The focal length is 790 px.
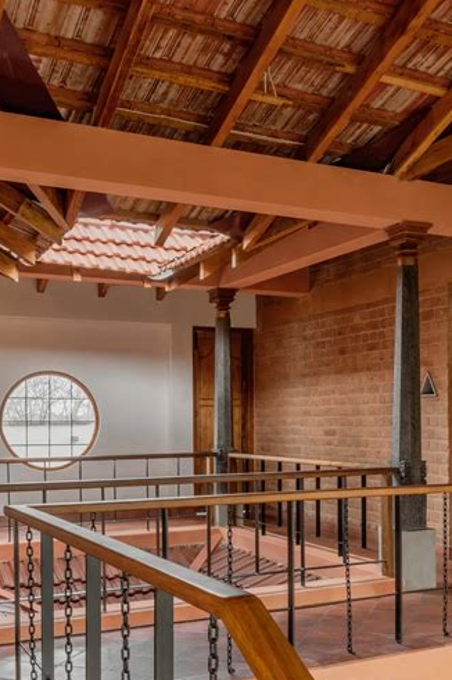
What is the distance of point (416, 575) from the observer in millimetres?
6060

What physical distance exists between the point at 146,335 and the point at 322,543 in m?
4.08

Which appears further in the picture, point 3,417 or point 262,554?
point 3,417

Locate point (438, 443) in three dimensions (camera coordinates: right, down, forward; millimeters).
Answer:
(2081, 1010, 7666)

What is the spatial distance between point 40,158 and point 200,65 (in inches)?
48.3

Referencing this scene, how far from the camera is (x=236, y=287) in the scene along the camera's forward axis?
9.05m

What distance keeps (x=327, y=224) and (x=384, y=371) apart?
2.35 m

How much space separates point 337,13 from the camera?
4932 mm

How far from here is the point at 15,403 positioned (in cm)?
1044

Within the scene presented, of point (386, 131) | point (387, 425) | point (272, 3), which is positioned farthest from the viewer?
point (387, 425)

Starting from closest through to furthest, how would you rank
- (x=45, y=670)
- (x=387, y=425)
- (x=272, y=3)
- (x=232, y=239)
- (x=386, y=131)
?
1. (x=45, y=670)
2. (x=272, y=3)
3. (x=386, y=131)
4. (x=232, y=239)
5. (x=387, y=425)

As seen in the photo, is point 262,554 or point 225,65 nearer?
point 225,65

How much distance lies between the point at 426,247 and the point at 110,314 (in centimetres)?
461

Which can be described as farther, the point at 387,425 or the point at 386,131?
the point at 387,425

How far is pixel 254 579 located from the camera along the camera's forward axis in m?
7.72

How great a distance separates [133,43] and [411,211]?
8.32ft

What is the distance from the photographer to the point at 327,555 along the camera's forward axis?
775cm

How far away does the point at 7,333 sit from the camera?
10.3 meters

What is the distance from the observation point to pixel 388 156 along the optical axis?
609cm

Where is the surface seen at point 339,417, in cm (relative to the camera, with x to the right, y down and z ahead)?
(138, 94, 960)

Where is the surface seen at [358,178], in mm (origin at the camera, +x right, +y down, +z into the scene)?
(979, -1193, 5841)

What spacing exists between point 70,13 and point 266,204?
175 centimetres

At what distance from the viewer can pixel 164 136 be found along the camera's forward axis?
223 inches
